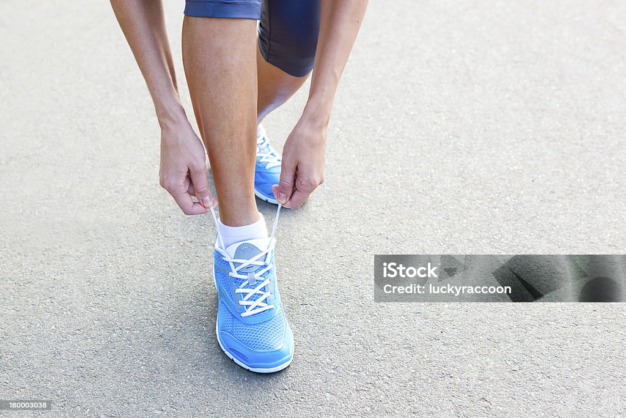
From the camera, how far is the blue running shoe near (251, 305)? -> Estimated at 116.9 cm.
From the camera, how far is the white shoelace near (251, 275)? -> Estimated at 117.4 cm.
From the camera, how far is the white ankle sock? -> Estimated at 115.6 cm.
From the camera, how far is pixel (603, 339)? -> Estimated at 117.4 cm.
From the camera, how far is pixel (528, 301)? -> Estimated at 122.8 cm.
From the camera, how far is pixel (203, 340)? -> Estimated at 118.0 cm.
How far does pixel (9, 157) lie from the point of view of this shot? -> Estimated at 151.3 cm.
